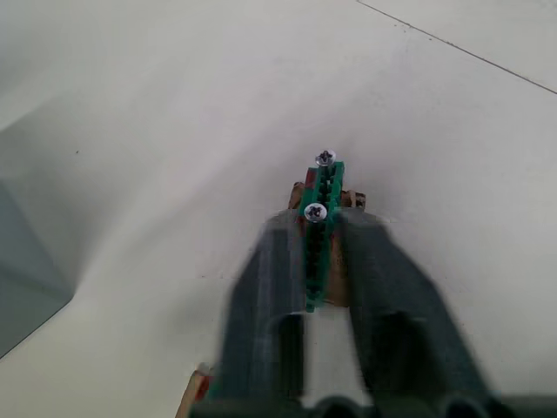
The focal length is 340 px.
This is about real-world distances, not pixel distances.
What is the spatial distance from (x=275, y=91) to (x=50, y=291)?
0.406 feet

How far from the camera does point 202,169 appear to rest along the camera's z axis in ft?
0.48

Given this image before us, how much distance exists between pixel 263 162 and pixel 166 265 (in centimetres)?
5.7

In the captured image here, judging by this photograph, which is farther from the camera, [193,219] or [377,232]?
[193,219]

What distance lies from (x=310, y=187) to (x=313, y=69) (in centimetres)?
8.6

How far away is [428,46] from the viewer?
0.17m

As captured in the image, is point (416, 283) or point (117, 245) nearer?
point (416, 283)

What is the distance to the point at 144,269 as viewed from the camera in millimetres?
128

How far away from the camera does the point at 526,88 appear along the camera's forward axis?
6.00 inches

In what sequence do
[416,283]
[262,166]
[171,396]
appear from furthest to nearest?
[262,166], [171,396], [416,283]

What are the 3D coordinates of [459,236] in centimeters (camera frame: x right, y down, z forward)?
(6.3, 1.1, 12.0)

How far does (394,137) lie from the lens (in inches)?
5.71

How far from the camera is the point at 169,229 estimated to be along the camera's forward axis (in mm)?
135

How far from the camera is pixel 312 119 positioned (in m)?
0.15

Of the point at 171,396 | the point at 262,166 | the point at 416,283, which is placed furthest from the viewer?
the point at 262,166

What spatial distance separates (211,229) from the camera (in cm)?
13.3

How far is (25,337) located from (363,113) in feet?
0.52

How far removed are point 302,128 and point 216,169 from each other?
1.67 inches

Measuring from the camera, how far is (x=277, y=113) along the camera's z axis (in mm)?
158

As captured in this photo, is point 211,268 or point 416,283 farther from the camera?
point 211,268

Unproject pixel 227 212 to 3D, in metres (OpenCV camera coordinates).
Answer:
(-0.021, 0.002, 0.136)

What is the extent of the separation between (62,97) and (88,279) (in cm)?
11.0

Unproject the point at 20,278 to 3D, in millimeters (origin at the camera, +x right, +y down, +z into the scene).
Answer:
(-78, 21, 100)
